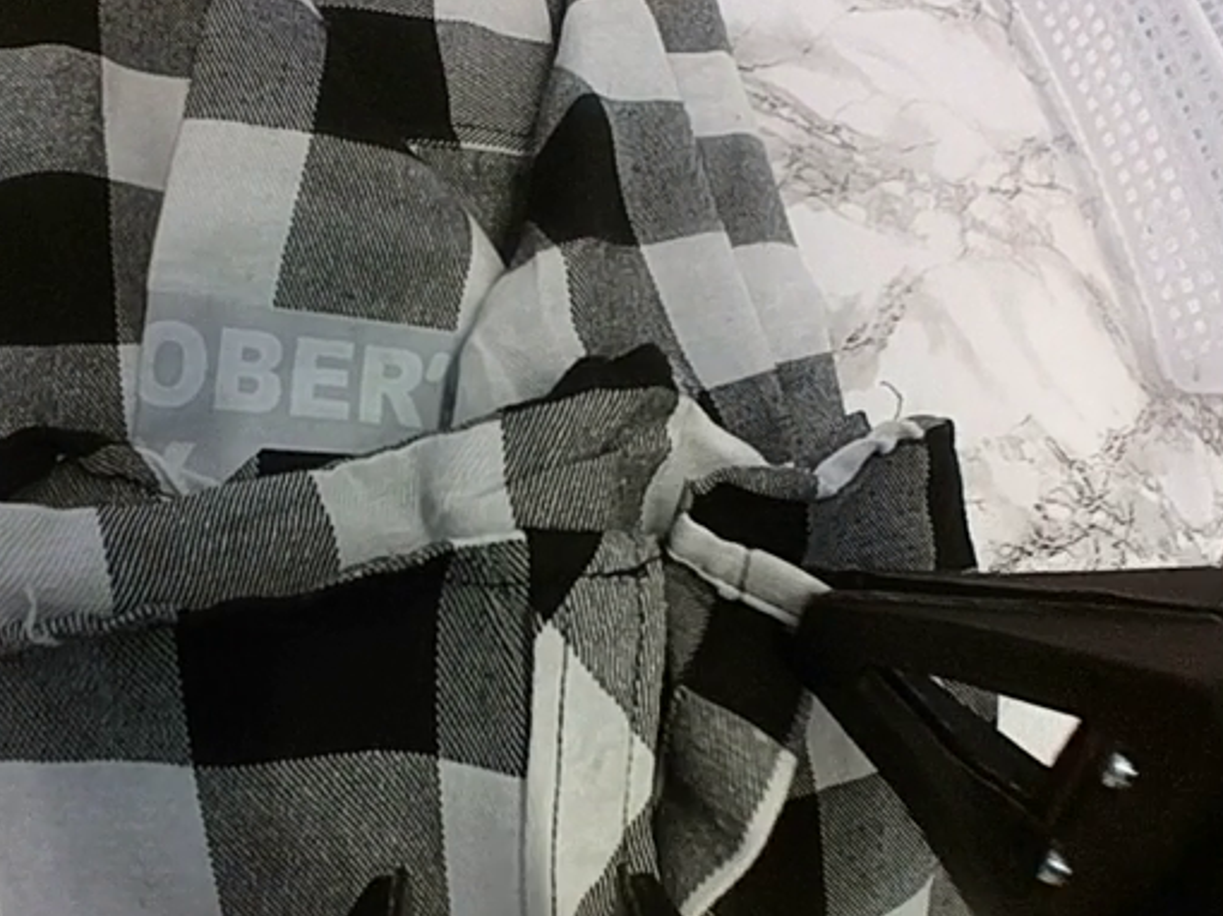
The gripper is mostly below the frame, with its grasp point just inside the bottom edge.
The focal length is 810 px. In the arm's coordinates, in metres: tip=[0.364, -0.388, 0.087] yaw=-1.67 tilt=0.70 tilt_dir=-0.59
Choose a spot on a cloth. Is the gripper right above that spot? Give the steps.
Cloth: pixel (387, 380)
Spot straight below the gripper: (435, 846)
Offset right in the image ≈ -0.004 m
Offset up in the image ≈ 0.086 m
Image right, in the arm's axes = (cos(yaw), sin(yaw)) = (cos(-1.67), sin(-1.67)) = (-0.099, -0.995)
Image up, in the arm's axes = (-sin(yaw), cos(yaw)) = (0.995, -0.099)
Move = offset right × image right + offset up × image up = -0.004 × (-0.099, -0.995) + 0.086 × (0.995, -0.099) = (0.086, -0.005) m
Target = tip + move = (0.364, -0.388) + (0.086, -0.005) = (0.450, -0.393) m
Distance to move = √(0.086² + (-0.005)²) = 0.086 m
Lined up (within 0.02 m)? 0.086 ≥ 0.02, so no
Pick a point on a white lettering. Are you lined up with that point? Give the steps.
White lettering: pixel (248, 389)
Spot straight below the gripper: (435, 846)
Offset right in the image ≈ -0.031 m
Offset up in the image ≈ 0.081 m
Image right, in the arm's axes = (cos(yaw), sin(yaw)) = (cos(-1.67), sin(-1.67)) = (-0.099, -0.995)
Image up, in the arm's axes = (-sin(yaw), cos(yaw)) = (0.995, -0.099)
Move = offset right × image right + offset up × image up = -0.031 × (-0.099, -0.995) + 0.081 × (0.995, -0.099) = (0.084, 0.023) m
Target = tip + move = (0.364, -0.388) + (0.084, 0.023) = (0.448, -0.365) m
Distance to move = √(0.084² + 0.023²) = 0.087 m
Lined up (within 0.02 m)? 0.087 ≥ 0.02, so no
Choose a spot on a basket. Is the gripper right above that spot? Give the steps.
Basket: pixel (1140, 17)
Spot straight below the gripper: (435, 846)
Offset right in the image ≈ 0.322 m
Offset up in the image ≈ 0.295 m
Image right, in the arm's axes = (cos(yaw), sin(yaw)) = (cos(-1.67), sin(-1.67)) = (-0.099, -0.995)
Image up, in the arm's axes = (-sin(yaw), cos(yaw)) = (0.995, -0.099)
Move = offset right × image right + offset up × image up = 0.322 × (-0.099, -0.995) + 0.295 × (0.995, -0.099) = (0.262, -0.350) m
Target = tip + move = (0.364, -0.388) + (0.262, -0.350) = (0.626, -0.738) m
Distance to move = √(0.262² + (-0.350)²) = 0.437 m
Lined up (within 0.02 m)? 0.437 ≥ 0.02, so no
